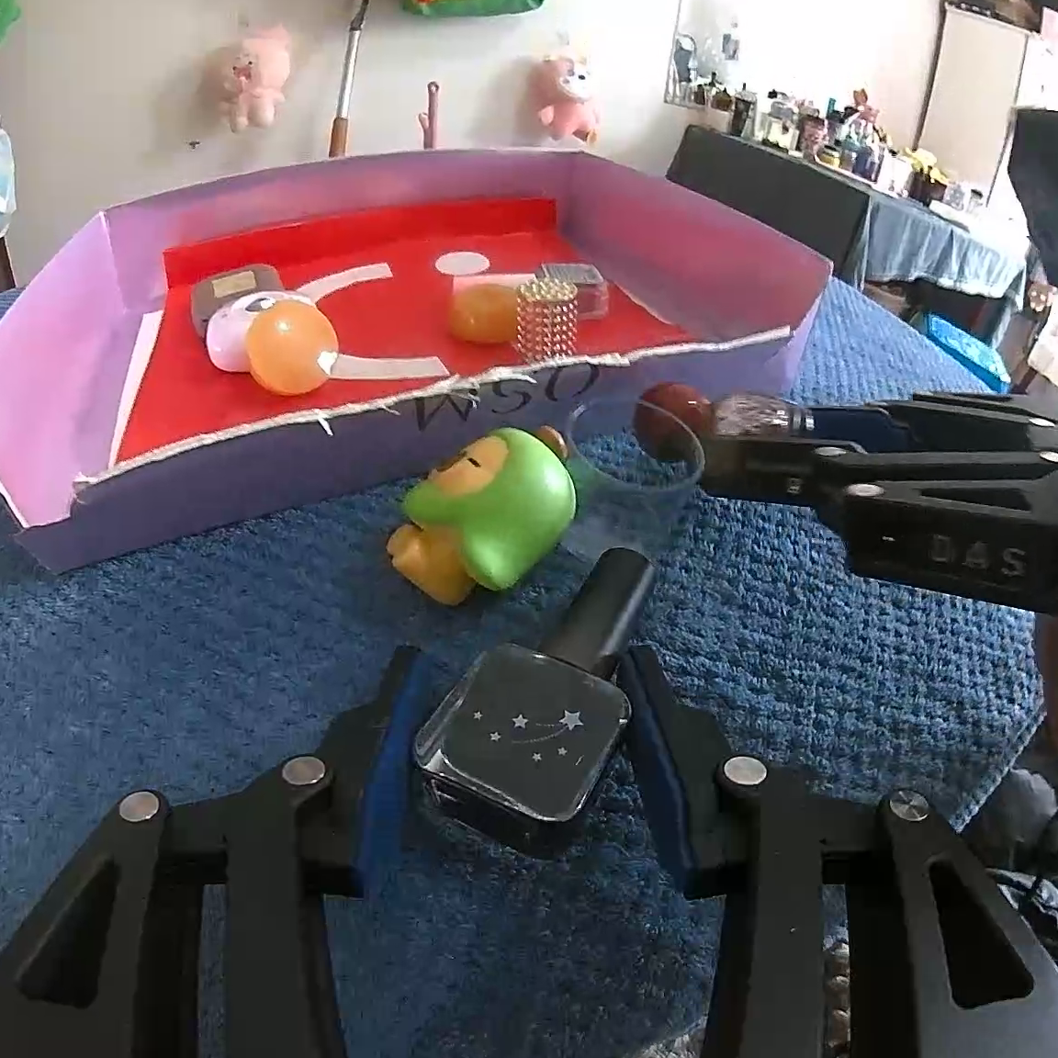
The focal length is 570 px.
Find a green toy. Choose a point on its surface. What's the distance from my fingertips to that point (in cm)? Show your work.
Where the fingertips would meet: at (517, 667), depth: about 13.1 cm
Green toy: at (497, 505), depth: about 12.8 cm
Forward = object depth - fingertip depth = 12.8 - 13.1 = -0.3 cm
Right of the fingertips: about -0.5 cm
Down from the fingertips: about -3.8 cm
Total distance = sqrt(forward^2 + right^2 + down^2) = sqrt((-0.3)^2 + (-0.5)^2 + (-3.8)^2) = 3.8 cm
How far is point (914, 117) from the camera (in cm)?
144.0
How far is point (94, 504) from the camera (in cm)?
12.0
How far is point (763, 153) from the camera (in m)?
1.103
